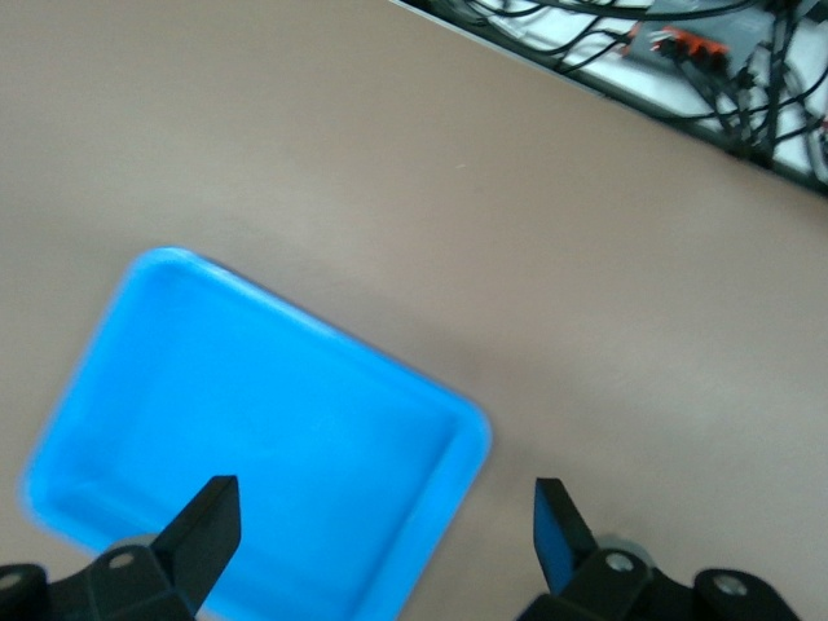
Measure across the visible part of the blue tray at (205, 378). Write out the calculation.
Actual size ≈ 33.6 cm
Edges: (79, 367), (430, 553)
Size in the image = sqrt((430 - 79)^2 + (553 - 367)^2) = 397 px
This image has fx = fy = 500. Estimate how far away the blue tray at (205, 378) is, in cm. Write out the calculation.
Depth = focal length * actual size / size in the image = 500 * 33.6 / 397 = 42.3 cm
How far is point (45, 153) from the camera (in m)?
0.433
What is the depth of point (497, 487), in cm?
45.3
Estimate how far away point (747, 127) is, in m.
0.422
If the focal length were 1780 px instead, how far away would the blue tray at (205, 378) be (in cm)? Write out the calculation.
Depth = focal length * actual size / size in the image = 1780 * 33.6 / 397 = 150.6 cm
